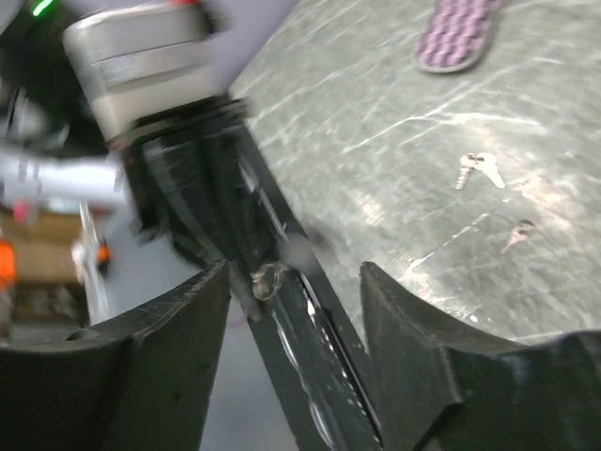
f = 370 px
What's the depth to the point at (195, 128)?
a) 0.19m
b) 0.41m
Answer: a) 0.19m
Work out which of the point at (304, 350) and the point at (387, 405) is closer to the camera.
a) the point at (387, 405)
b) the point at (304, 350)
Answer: a) the point at (387, 405)
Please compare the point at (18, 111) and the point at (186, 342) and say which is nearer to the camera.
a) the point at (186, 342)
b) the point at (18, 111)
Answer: a) the point at (186, 342)
